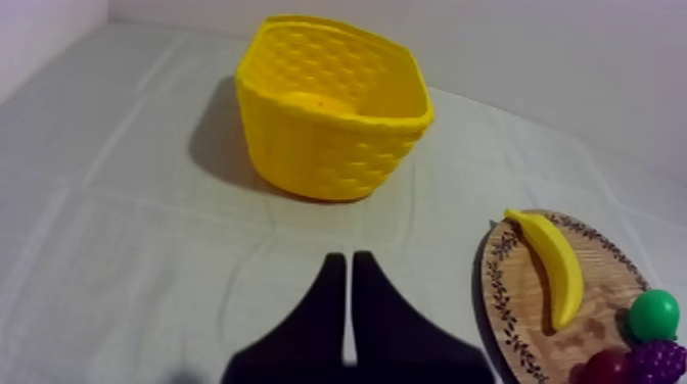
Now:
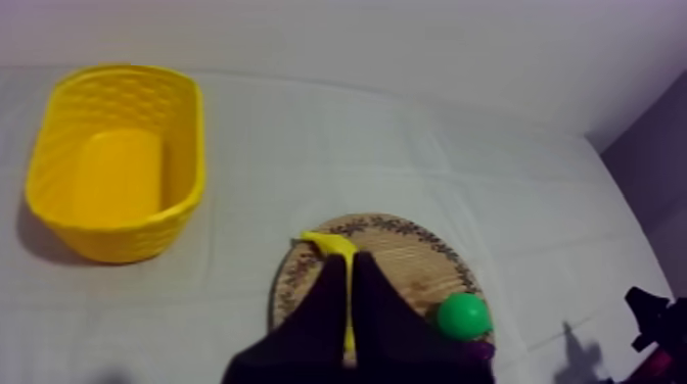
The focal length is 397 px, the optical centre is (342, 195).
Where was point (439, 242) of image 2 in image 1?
[619, 253]
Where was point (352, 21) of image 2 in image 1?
[529, 45]
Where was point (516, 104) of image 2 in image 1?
[662, 156]
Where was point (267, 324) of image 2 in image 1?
[471, 292]
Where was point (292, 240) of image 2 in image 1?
[491, 222]
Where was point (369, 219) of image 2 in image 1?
[559, 217]
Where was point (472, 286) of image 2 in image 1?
hidden
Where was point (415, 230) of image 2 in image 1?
[599, 237]
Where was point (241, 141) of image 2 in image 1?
[433, 134]
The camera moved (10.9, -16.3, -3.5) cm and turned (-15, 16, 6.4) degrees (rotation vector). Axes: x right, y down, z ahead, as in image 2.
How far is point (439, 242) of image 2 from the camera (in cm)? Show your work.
Match in image 1: (619, 253)
Lens distortion: too large to triangulate
Depth by eye ≈ 59.6 cm
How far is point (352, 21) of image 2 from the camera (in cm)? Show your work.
Match in image 1: (529, 45)
Lens distortion: too large to triangulate
Depth by eye ≈ 62.1 cm
